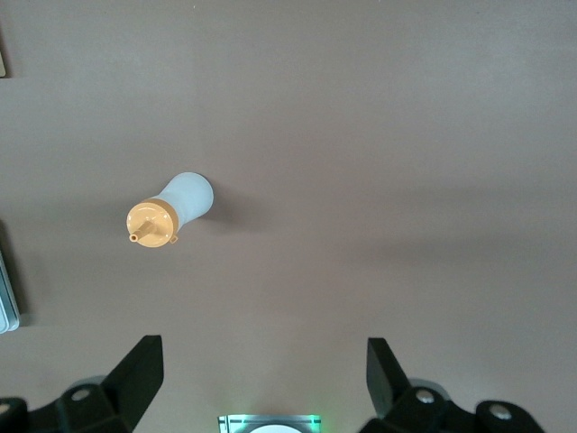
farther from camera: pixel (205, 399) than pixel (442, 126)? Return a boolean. True
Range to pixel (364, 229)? 552 millimeters.
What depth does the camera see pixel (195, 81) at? 492 millimeters.
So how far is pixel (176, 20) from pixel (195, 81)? 81 millimeters.
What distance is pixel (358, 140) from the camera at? 511 millimeters.
